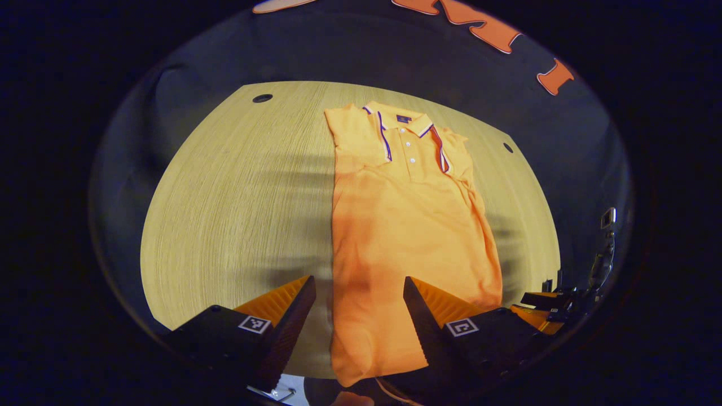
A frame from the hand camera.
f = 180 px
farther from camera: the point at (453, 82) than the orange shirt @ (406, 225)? Yes
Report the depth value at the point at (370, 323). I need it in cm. Its depth is about 17.9 cm.
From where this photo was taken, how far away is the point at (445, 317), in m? Close to 0.081 m.
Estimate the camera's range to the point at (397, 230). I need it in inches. Its depth is about 9.6 in.
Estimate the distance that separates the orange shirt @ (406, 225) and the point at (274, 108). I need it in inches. They're about 16.0 in apart.
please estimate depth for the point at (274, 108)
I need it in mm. Estimated at 329 mm.
